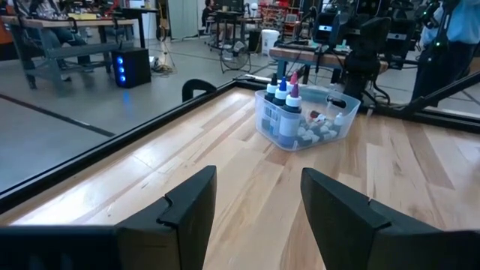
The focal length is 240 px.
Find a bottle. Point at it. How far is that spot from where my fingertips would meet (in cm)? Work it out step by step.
Where the fingertips would meet: at (264, 179), depth ≈ 11.0 cm
Bottle: at (292, 107), depth ≈ 44.5 cm
Forward = object depth − fingertip depth = 44.5 − 11.0 = 33.5 cm
Right of the fingertips ≈ 8.4 cm
Down from the fingertips ≈ -7.3 cm
Distance = √(forward² + right² + down²) = √(33.5² + 8.4² + (-7.3)²) = 35.3 cm
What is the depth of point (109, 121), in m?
2.25
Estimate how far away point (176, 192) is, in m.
0.08
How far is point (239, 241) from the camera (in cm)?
28.1
